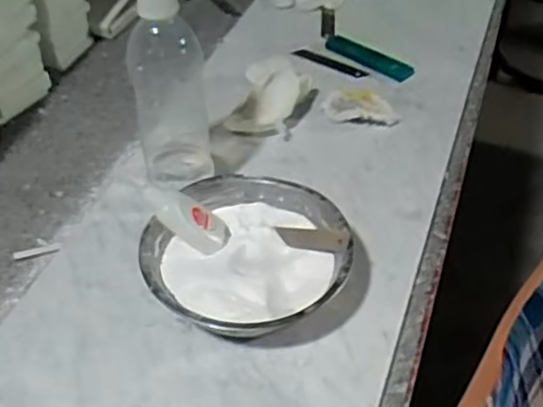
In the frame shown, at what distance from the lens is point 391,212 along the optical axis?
2.076 feet

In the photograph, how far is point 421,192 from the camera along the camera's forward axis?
25.92 inches

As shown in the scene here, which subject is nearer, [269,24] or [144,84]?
[144,84]

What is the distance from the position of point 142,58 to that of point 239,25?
396mm

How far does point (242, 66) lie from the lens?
0.830 meters

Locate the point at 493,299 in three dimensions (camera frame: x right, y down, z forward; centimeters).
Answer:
(57.5, 25.1, 175.1)

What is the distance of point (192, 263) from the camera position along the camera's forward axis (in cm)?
53.8

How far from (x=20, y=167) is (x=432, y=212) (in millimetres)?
431

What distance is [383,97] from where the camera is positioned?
0.758m

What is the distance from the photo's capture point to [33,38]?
79.6cm

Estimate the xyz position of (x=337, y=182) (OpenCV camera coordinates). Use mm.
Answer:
(65, -20, 665)

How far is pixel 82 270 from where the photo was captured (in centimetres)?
57.7

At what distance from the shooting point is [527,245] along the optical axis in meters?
1.876

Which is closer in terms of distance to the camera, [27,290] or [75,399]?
[75,399]

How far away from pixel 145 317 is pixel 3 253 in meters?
0.171

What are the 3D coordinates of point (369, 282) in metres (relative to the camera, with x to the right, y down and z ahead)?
(0.082, 0.067, 0.567)

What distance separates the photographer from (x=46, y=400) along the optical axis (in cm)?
48.2

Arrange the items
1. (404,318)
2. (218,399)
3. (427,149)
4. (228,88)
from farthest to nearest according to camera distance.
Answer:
(228,88), (427,149), (404,318), (218,399)

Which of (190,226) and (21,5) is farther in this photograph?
(21,5)

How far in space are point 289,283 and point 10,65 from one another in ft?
1.466

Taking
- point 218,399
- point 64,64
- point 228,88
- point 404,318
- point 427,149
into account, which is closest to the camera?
point 218,399

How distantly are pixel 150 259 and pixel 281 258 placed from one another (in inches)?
4.33

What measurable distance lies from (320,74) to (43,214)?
361 mm
